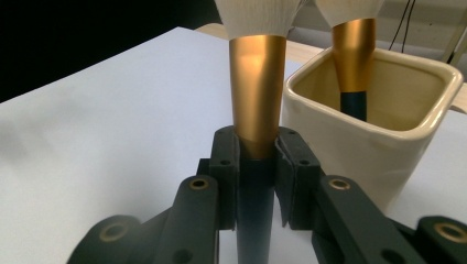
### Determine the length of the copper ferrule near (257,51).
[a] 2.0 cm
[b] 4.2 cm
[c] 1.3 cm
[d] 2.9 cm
b

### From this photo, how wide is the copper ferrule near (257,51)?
1.8 cm.

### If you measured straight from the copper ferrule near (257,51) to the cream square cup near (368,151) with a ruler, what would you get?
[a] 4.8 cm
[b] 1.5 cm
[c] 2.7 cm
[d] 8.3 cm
d

